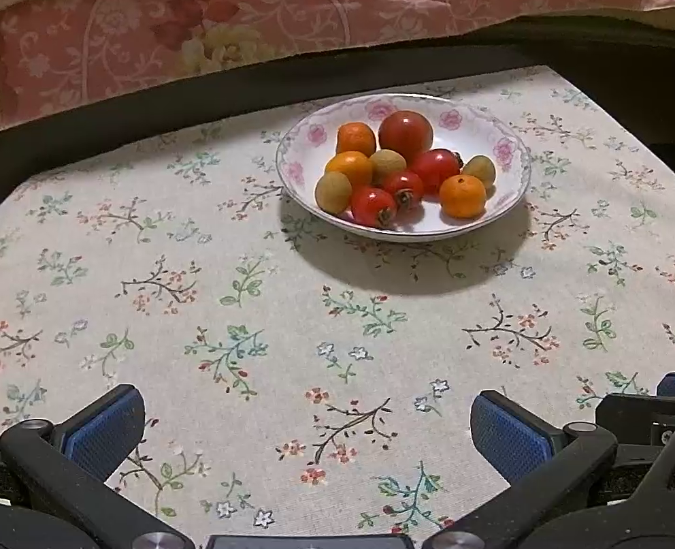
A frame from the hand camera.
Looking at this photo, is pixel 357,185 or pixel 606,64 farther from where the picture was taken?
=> pixel 606,64
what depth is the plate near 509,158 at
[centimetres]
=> 35.6 centimetres
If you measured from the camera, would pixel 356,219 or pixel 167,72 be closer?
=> pixel 356,219
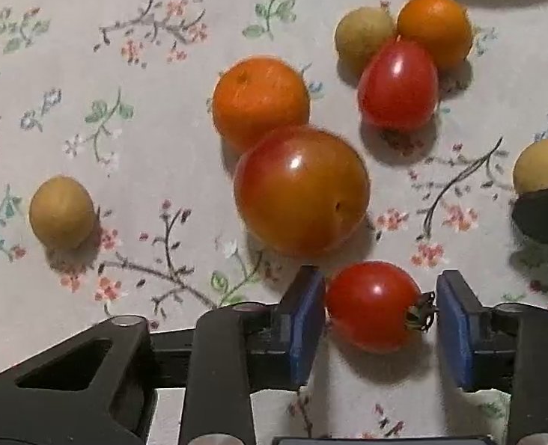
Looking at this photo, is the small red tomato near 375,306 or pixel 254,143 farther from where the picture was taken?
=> pixel 254,143
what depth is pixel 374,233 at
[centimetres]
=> 19.1 centimetres
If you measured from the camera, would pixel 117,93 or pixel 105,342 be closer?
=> pixel 105,342
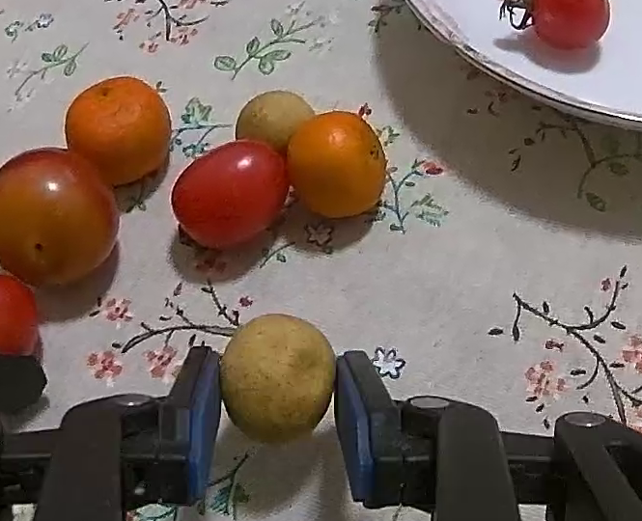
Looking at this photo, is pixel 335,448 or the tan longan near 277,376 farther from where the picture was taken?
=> pixel 335,448
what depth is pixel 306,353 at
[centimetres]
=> 14.1 centimetres
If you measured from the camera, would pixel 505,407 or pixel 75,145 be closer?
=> pixel 505,407
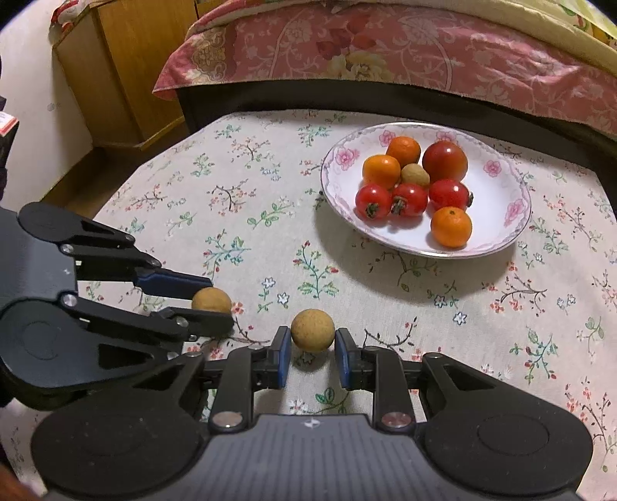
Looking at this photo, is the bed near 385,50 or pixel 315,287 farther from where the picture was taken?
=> the bed near 385,50
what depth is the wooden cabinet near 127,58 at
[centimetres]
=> 51.4 centimetres
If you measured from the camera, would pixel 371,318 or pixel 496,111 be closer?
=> pixel 371,318
